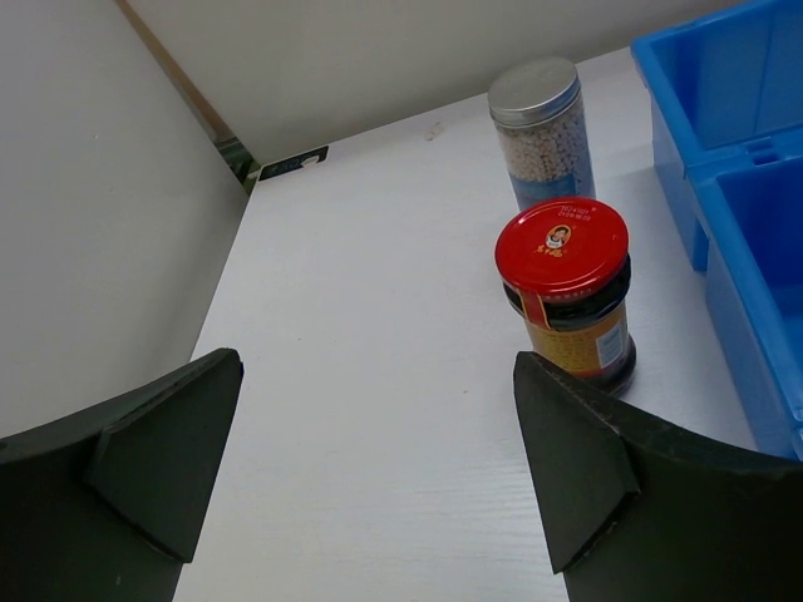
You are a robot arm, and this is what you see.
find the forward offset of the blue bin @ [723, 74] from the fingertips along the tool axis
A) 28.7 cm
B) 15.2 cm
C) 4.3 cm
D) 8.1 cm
A
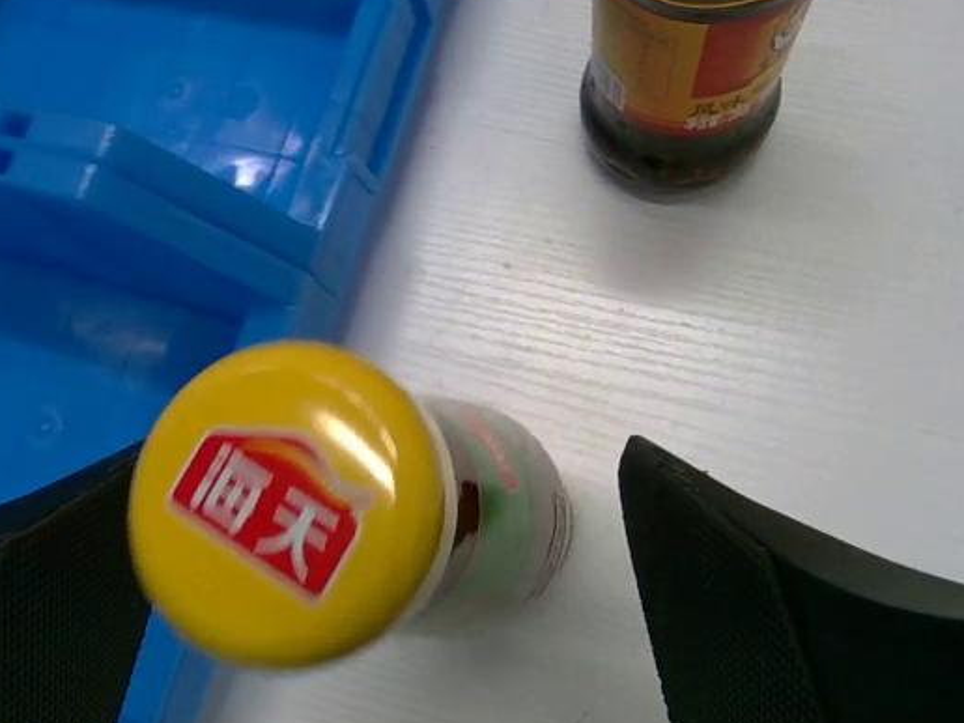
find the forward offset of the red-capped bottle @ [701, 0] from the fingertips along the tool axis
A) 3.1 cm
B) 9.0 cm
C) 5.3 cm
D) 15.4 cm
B
